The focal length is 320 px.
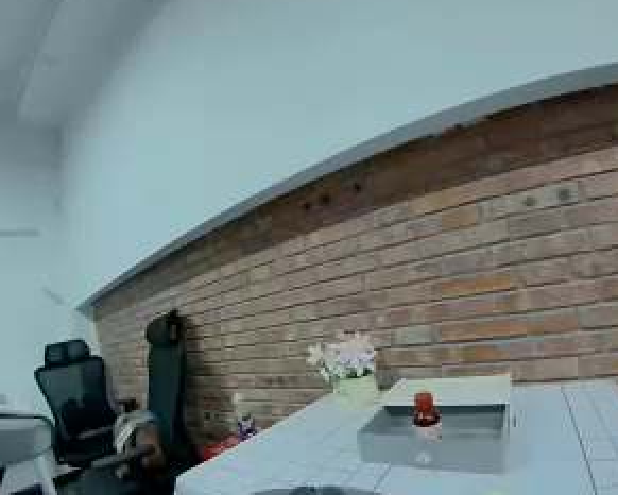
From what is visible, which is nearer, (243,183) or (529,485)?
(529,485)

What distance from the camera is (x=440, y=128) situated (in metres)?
0.818

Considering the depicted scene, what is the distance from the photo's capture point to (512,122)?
74.9cm

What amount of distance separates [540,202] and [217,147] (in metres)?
1.058

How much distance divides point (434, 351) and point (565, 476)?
0.534 metres

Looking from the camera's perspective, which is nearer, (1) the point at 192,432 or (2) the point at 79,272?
(1) the point at 192,432

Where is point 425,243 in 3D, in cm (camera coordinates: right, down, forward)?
(31.8, -2.0, 86.4)

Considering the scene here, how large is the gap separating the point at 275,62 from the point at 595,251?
1070 millimetres

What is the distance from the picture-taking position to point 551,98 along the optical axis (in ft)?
2.275

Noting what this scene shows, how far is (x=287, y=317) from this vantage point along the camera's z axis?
3.730ft

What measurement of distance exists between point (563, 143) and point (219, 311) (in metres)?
1.340

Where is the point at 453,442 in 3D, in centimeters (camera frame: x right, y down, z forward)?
(21.3, 27.0, 37.8)

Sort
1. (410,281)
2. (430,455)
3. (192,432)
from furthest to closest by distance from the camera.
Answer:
(192,432)
(410,281)
(430,455)

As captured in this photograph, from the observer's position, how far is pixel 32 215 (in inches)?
99.25

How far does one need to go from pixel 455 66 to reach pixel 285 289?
843 millimetres

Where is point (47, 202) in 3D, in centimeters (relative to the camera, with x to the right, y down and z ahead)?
(-244.6, -55.4, 264.3)

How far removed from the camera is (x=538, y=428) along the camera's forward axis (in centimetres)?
43.9

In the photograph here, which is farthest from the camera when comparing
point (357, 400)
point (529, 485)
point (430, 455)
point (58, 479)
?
point (58, 479)

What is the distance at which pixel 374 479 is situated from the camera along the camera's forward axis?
40.0cm

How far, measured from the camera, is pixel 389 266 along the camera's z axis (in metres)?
0.920

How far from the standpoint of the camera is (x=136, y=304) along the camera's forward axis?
74.99 inches

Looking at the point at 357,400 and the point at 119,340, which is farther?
the point at 119,340

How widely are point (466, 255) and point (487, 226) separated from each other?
92 millimetres
